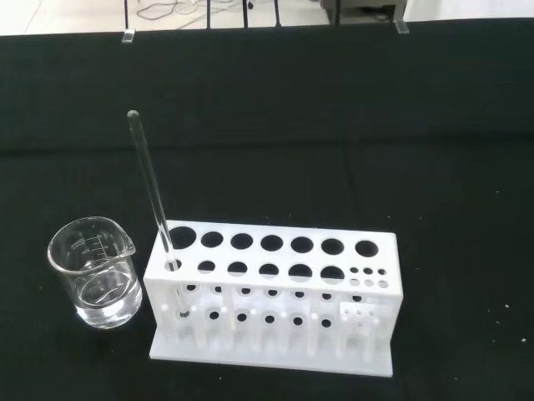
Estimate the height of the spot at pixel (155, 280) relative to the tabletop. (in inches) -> 3.4
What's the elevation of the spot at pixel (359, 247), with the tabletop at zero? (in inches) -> 3.2
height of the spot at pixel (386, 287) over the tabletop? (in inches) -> 3.6
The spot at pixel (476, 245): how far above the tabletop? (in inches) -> 0.0
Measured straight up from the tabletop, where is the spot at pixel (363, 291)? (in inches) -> 3.6
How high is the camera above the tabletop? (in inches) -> 18.2
